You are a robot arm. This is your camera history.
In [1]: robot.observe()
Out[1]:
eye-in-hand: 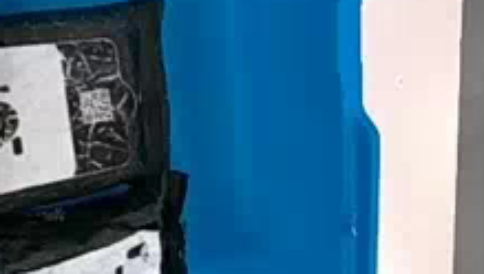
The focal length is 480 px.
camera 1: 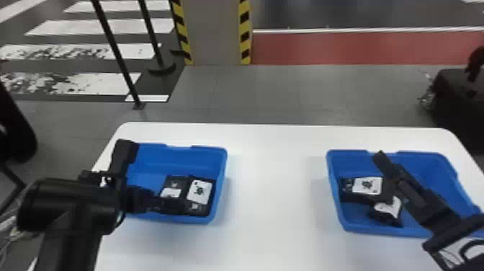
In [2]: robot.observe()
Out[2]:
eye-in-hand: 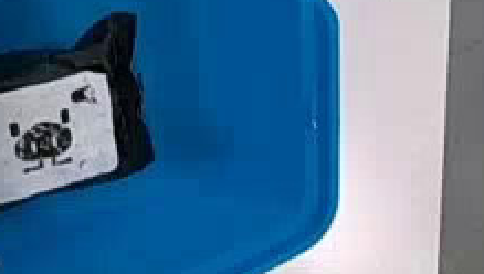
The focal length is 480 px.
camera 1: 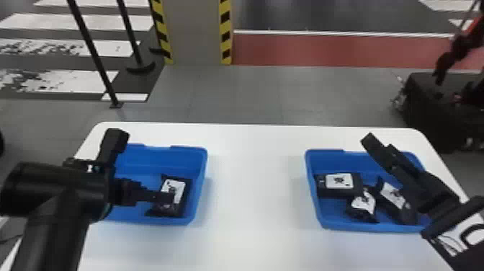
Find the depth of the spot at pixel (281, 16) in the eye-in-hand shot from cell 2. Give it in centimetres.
22.4 centimeters.

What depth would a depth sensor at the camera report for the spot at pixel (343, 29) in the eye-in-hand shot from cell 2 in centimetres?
33.0 centimeters.

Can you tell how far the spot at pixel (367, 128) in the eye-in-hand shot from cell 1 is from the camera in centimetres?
23.1 centimeters.

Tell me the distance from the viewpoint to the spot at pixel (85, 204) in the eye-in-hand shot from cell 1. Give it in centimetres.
20.8 centimeters.

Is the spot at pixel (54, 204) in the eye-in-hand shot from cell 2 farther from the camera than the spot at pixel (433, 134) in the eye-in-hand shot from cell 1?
No.

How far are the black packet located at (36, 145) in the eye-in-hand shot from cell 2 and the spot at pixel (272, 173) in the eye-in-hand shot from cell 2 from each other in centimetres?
12.5 centimeters.

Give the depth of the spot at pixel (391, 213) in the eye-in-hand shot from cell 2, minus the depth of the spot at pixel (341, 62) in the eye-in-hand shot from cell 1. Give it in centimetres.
20.6 centimeters.

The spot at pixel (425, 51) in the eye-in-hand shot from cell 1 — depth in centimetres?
36.6 centimeters.

